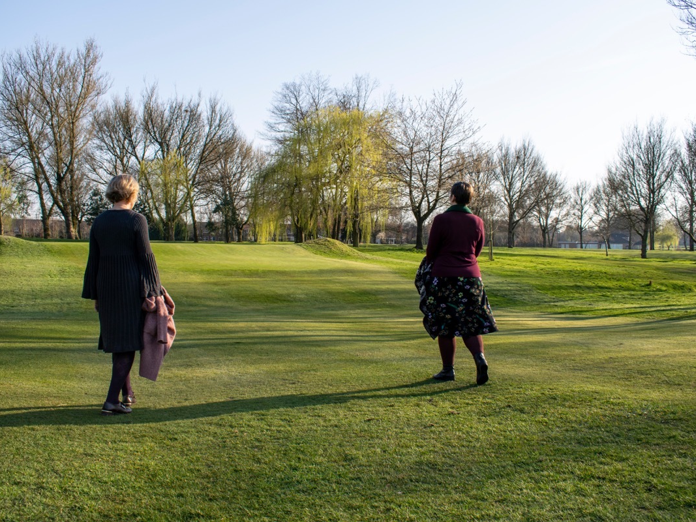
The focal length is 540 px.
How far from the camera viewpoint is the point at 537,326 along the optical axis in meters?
12.6

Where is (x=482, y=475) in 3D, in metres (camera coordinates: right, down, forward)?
(0.79, 1.26, 3.17)

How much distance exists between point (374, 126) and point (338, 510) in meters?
42.7

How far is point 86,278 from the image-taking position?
464 cm

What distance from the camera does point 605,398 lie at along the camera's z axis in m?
4.70

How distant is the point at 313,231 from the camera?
1791 inches

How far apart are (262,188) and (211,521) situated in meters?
42.0

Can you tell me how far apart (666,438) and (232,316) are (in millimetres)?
11718

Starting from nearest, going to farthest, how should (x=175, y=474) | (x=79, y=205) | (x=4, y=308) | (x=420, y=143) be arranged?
1. (x=175, y=474)
2. (x=4, y=308)
3. (x=420, y=143)
4. (x=79, y=205)

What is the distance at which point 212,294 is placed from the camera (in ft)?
62.6

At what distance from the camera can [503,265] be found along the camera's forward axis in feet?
115

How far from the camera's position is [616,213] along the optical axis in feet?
180

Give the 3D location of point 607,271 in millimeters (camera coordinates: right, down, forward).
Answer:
(15572, 643, 32445)

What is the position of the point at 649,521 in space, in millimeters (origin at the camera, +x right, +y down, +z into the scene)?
(1451, 1254, 2604)

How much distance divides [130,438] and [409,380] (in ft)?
9.79

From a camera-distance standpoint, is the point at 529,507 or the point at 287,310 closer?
the point at 529,507

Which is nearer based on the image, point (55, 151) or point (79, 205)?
point (55, 151)

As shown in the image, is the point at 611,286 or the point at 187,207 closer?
the point at 611,286

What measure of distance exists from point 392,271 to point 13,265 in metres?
17.0

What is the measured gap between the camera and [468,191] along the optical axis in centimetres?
581

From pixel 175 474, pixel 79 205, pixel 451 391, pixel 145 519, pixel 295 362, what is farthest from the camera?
pixel 79 205

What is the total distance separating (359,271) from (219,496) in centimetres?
2368

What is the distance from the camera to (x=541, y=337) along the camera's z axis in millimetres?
9760
